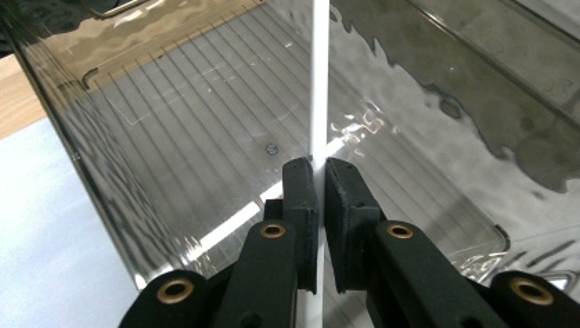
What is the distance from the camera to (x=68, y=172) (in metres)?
0.179

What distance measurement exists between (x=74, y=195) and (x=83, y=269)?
0.143 feet

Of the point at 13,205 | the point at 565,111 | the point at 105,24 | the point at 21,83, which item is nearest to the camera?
the point at 565,111

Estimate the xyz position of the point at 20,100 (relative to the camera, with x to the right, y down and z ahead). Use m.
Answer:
(-0.191, -0.045, 0.212)

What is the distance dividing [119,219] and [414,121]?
0.171 meters

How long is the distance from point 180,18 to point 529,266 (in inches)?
10.62

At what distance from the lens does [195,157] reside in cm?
18.6

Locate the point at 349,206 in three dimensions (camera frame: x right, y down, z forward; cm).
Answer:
(1.5, 1.1, 7.6)

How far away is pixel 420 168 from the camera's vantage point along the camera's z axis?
7.21 inches

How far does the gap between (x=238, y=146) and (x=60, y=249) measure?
0.369ft

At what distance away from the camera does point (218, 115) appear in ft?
0.647

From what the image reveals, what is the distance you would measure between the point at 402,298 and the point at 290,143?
142 millimetres

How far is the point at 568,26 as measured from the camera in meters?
0.130

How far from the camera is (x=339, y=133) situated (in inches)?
7.58

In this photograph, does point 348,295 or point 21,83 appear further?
point 21,83

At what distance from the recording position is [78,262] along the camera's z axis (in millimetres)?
159

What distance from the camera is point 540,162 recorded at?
0.574 ft

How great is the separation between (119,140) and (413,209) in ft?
0.606

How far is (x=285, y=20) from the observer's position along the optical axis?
23.1 centimetres

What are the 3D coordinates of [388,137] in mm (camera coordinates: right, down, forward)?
(63, -17, 191)

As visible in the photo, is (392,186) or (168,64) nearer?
(392,186)

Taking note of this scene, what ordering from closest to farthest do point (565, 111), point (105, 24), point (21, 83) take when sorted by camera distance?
point (565, 111) < point (105, 24) < point (21, 83)

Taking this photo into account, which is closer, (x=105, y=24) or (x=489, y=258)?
(x=489, y=258)
